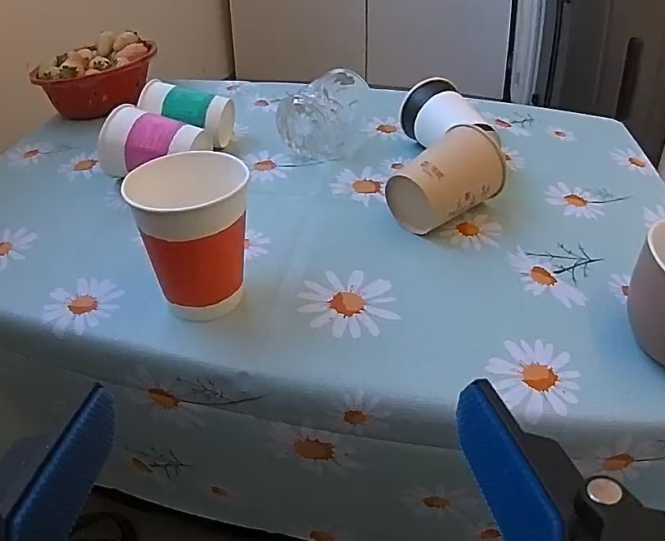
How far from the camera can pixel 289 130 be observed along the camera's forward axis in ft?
1.618

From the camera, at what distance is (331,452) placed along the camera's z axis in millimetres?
316

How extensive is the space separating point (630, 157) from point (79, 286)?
1.964 feet

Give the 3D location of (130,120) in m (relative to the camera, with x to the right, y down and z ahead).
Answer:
(-0.185, -0.139, 0.426)

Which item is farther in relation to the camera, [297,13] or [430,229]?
[297,13]

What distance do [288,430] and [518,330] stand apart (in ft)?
0.528

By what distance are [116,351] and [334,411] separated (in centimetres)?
14.4

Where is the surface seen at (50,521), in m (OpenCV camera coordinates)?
(-0.046, 0.043, 0.068)

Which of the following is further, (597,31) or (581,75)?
(581,75)

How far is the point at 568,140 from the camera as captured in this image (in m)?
0.550

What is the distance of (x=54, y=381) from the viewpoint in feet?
1.127

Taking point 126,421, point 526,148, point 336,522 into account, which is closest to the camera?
point 126,421

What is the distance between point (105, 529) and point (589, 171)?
0.729m

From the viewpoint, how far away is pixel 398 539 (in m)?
0.392

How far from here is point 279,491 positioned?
1.209 ft

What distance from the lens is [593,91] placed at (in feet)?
3.694

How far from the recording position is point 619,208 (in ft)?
1.426
